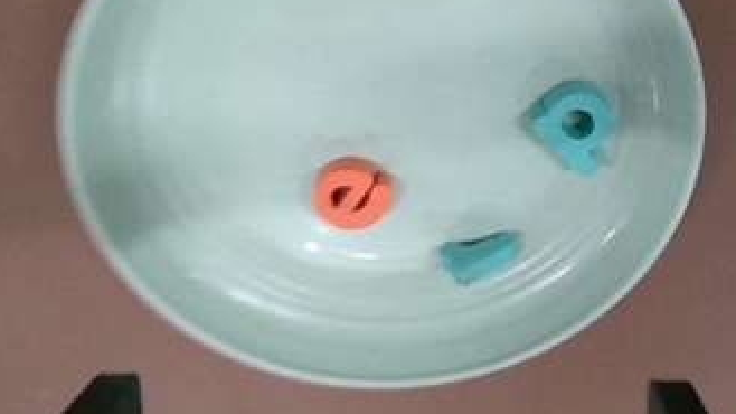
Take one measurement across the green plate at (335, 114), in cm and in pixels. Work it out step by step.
Real size ≈ 19.7 cm
Edges: (57, 114), (705, 114)
Size in pixels = 705 − 57 = 648 px
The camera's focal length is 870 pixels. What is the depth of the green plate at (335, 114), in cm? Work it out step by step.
Depth = focal length × real size ÷ size in pixels = 870 × 19.7 ÷ 648 = 26.4 cm
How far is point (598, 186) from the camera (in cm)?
30.4
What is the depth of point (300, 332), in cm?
31.8
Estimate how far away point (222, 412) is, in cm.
35.3
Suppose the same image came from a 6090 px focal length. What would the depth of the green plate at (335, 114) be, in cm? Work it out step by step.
Depth = focal length × real size ÷ size in pixels = 6090 × 19.7 ÷ 648 = 185.1 cm
